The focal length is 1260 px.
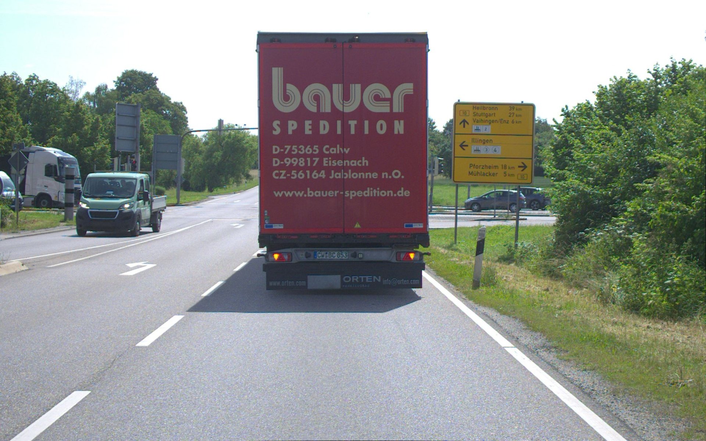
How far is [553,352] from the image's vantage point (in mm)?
12414

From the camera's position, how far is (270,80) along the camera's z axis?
18440 millimetres

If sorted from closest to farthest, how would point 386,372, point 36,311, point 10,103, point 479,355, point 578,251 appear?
point 386,372, point 479,355, point 36,311, point 578,251, point 10,103

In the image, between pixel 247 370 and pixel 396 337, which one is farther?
pixel 396 337

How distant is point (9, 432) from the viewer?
7940 mm

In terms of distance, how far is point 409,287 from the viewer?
18.6 m

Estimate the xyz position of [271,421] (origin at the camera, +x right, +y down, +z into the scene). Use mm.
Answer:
(-531, 1364, 8427)

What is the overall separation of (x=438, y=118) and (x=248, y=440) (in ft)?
36.7

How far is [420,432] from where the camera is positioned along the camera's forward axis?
814 centimetres

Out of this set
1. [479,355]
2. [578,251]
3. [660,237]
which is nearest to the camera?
[479,355]

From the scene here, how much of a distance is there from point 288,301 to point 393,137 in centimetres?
286

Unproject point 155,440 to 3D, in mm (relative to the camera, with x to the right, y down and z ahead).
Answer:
(-1216, 1386, 7848)

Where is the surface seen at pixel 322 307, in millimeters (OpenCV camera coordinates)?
(-377, 1229, 17012)

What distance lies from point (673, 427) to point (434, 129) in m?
10.3

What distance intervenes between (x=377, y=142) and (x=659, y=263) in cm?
539

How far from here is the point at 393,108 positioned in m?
18.5

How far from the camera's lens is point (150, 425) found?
8.17 metres

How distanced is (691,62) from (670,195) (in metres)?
15.1

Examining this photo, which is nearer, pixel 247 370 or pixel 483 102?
pixel 247 370

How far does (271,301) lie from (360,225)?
1769 mm

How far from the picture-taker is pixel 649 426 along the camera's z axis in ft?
28.5

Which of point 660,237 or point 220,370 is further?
point 660,237

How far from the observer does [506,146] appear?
3894cm
